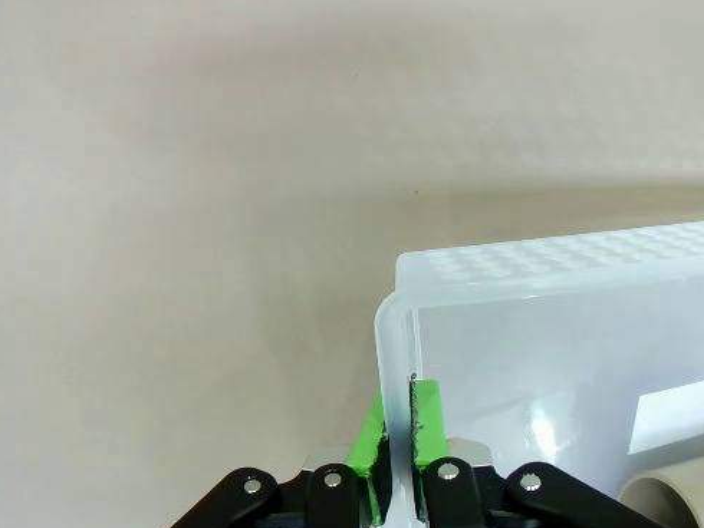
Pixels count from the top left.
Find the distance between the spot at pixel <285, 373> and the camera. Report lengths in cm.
The camera is 23.9 centimeters from the spot at pixel <285, 373>.
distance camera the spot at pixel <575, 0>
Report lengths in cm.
Close to 17.7 centimeters.
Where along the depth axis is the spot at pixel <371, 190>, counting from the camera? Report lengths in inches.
Looks like 8.2 inches.
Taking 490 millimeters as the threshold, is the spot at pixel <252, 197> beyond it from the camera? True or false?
false
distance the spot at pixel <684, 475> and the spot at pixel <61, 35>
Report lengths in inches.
roughly 13.4 inches
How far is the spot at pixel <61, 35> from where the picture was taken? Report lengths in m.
Around 0.199 meters.
